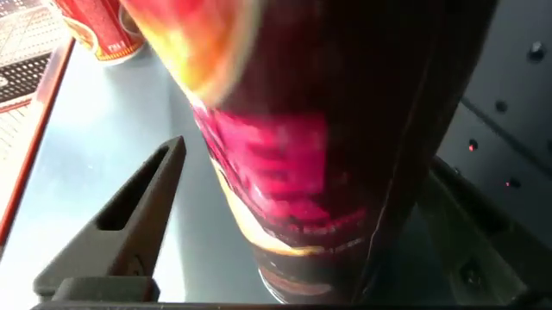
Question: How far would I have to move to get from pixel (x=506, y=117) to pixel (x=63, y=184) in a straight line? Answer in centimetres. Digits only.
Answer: 29.6

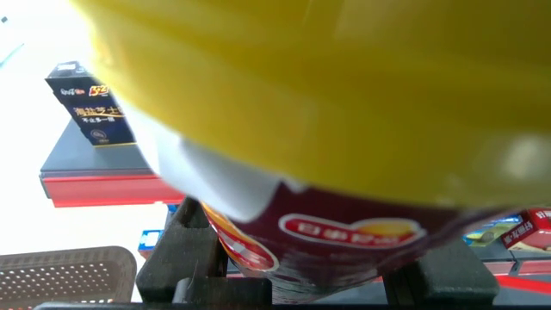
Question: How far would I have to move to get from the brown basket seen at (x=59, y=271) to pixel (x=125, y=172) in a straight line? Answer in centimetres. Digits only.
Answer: 13.3

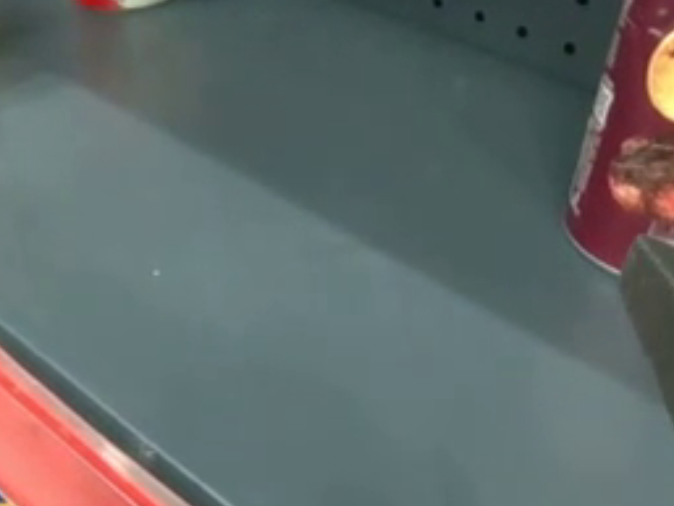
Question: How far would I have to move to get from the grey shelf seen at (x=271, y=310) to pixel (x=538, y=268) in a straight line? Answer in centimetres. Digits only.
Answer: 10.2

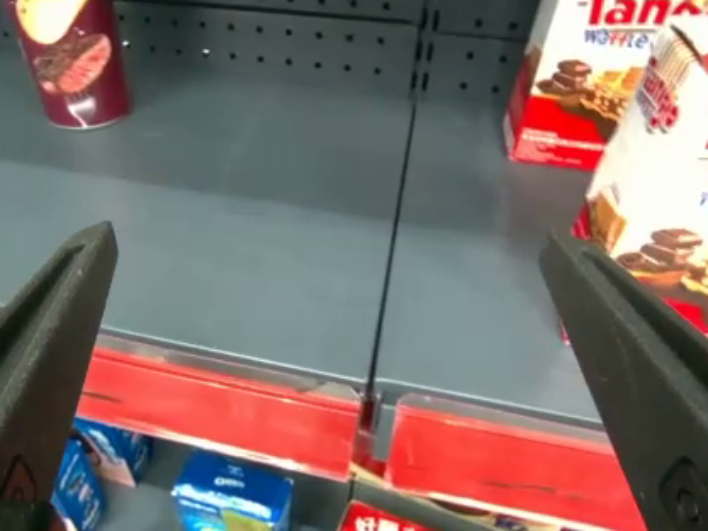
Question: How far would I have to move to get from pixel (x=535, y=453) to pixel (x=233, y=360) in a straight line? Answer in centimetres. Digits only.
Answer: 13.6

